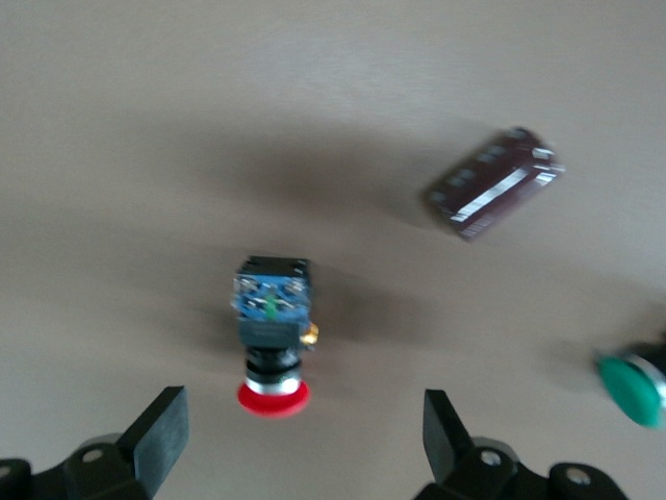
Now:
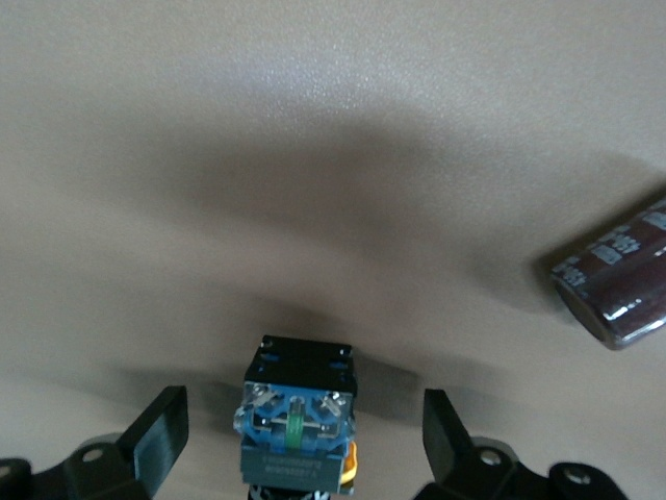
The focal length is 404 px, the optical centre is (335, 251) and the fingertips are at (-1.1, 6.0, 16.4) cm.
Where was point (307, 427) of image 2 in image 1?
[279, 303]
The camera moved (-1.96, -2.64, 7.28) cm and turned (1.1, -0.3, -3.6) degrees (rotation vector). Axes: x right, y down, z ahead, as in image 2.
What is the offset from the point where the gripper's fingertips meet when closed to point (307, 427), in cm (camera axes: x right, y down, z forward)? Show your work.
Match in image 1: (279, 303)
Lens distortion: small
Corrected for the turn = (279, 303) rotated by (-1.1, 0.3, 3.6) degrees = (278, 307)
Disparity in y = 307 - 427 = -120 px
Pixels from centre = 307 - 251 = 56 px
Depth = (focal length * move down - pixels from centre * move ahead) / disparity = (404 * (-2.64) - 56 * 7.28) / (-120) = (-1066.56 - 407.68) / (-120) = -1474.24 / (-120) = 12.3 cm
Right of the camera = (x - centre x) * depth / focal length = (307 - 335) * 12.3 / 404 = -0.9 cm
Down from the camera = (y - centre y) * depth / focal length = (427 - 251) * 12.3 / 404 = 5.4 cm
From the fingertips = (right, down, depth) - fingertips = (-0.9, 5.4, 12.3) - (-1.1, 6.0, 16.4) = (0.2, -0.6, -4.1) cm
Between the fingers? maybe
